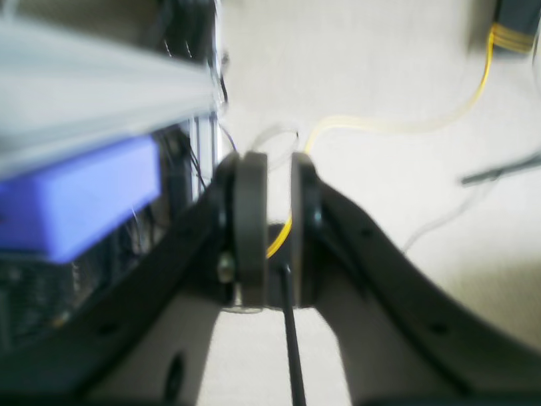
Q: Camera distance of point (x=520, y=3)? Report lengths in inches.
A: 28 in
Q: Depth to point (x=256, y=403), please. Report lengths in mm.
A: 1058 mm
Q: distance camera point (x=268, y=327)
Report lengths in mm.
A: 978 mm
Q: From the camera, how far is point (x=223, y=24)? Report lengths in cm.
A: 76 cm
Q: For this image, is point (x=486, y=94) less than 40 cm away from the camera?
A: no
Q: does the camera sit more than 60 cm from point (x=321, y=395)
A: yes
